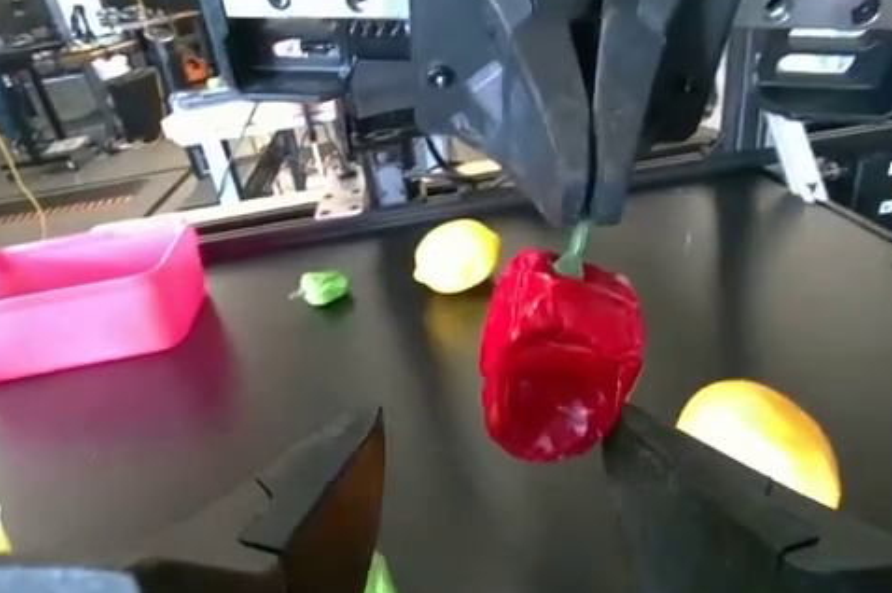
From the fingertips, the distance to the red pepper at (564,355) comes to 2 centimeters.
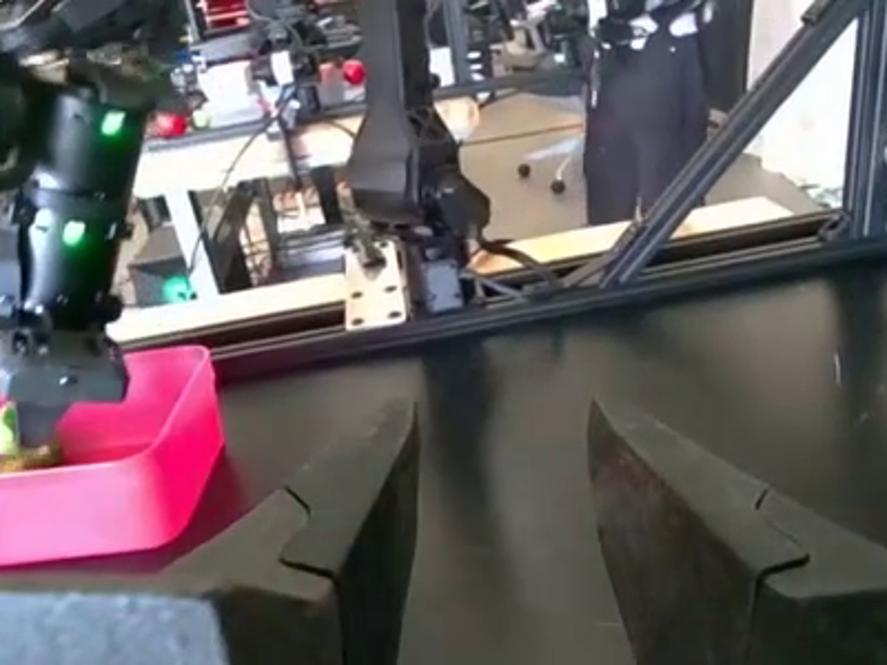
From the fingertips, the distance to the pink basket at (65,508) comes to 36 centimeters.
